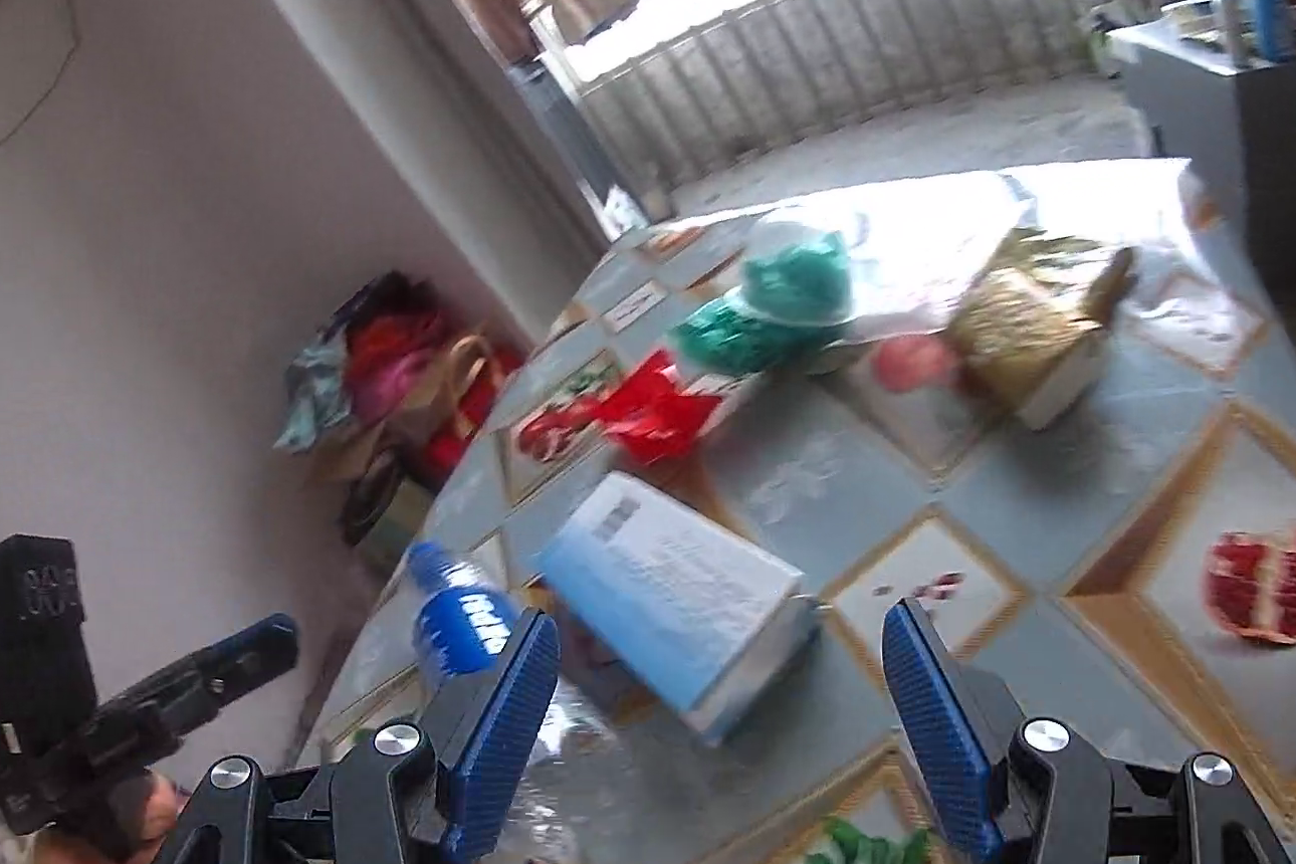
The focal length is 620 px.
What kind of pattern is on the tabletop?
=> Diamond shapes with pictures of fruit
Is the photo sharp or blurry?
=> Blurry
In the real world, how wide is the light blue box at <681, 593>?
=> 6.6 cm.
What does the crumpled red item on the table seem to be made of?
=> It seems to be made of thin plastic.
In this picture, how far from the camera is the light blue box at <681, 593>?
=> 23.9 cm.
